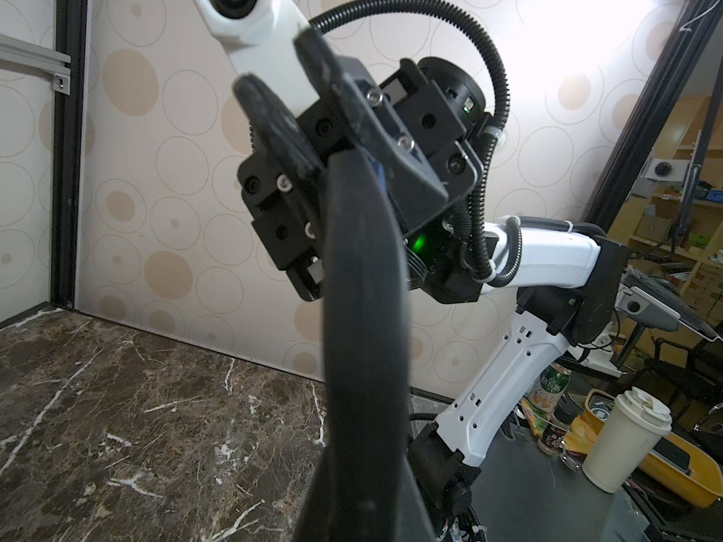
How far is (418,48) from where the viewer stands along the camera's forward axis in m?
0.59

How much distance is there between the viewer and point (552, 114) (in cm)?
62.4

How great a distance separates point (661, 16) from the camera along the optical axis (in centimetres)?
57.5

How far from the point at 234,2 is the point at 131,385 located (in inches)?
23.59

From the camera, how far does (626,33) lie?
1.913 ft

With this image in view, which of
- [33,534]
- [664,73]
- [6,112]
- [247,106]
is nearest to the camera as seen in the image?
[247,106]

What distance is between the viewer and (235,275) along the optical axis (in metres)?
0.72

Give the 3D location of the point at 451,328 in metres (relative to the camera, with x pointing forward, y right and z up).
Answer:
(0.766, 0.204, -0.122)

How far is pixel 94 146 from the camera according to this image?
0.65 m

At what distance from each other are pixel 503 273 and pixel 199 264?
0.63 metres

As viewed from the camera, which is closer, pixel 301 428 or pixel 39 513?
pixel 39 513

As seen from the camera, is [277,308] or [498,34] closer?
[498,34]

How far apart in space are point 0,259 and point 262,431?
0.54 meters

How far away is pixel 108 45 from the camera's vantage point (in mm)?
595

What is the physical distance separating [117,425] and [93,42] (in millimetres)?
614

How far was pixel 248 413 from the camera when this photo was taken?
0.58m

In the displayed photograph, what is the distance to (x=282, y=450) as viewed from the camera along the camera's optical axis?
21.22 inches

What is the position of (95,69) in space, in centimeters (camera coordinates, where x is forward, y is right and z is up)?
(60.7, -48.5, 34.3)

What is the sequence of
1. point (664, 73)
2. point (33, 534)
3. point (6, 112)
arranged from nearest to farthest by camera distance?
point (33, 534), point (6, 112), point (664, 73)

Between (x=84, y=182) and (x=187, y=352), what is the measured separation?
38.0cm

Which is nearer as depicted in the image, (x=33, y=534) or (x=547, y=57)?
(x=33, y=534)

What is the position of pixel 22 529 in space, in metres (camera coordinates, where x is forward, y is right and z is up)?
(0.352, -0.359, -0.256)

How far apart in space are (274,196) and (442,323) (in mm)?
665
